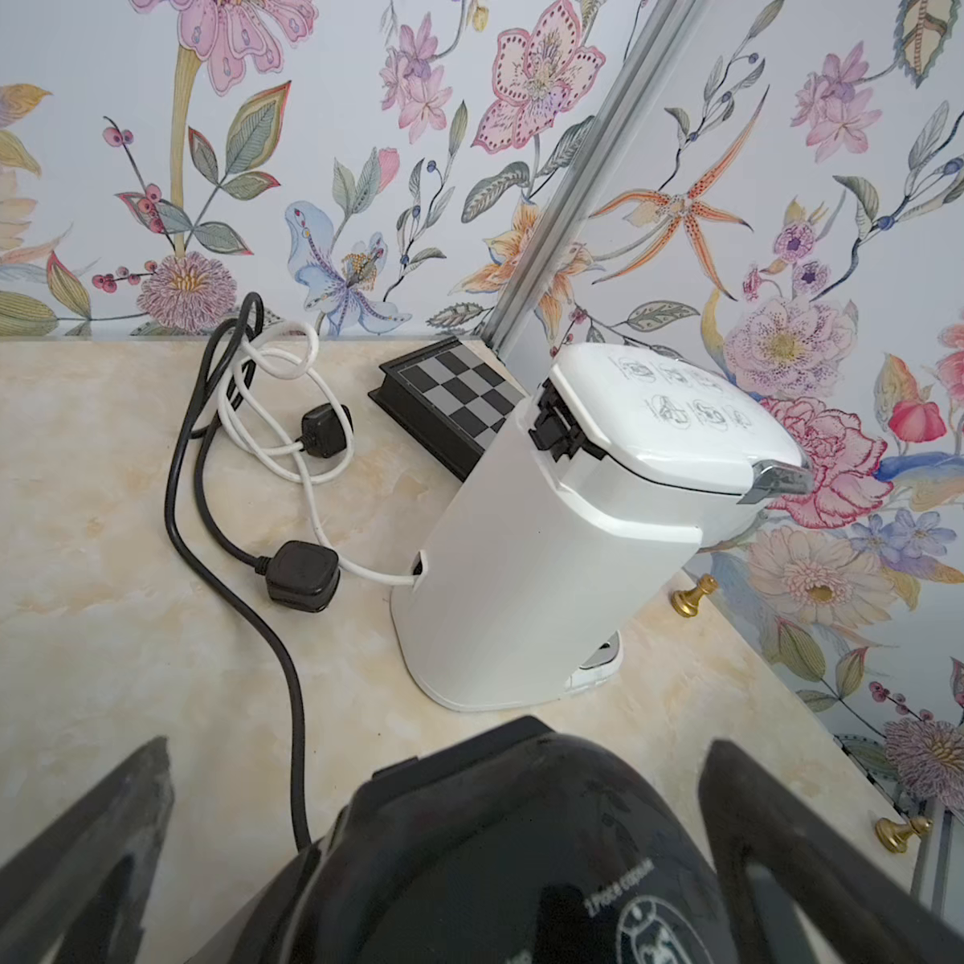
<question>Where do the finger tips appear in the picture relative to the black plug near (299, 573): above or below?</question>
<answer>below</answer>
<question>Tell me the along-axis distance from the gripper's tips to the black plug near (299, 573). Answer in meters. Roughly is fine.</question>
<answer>0.23 m</answer>
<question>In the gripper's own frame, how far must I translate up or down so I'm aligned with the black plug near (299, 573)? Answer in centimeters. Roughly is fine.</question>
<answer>13 cm down</answer>
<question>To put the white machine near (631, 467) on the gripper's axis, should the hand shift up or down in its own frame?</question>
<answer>down</answer>
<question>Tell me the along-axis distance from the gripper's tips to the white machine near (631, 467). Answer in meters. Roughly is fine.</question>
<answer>0.17 m</answer>
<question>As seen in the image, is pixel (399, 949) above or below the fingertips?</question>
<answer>below</answer>
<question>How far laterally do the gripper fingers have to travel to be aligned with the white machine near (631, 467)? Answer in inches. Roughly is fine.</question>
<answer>4 in to the right</answer>
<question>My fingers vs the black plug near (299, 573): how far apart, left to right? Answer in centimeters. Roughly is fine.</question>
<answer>9 cm to the left</answer>
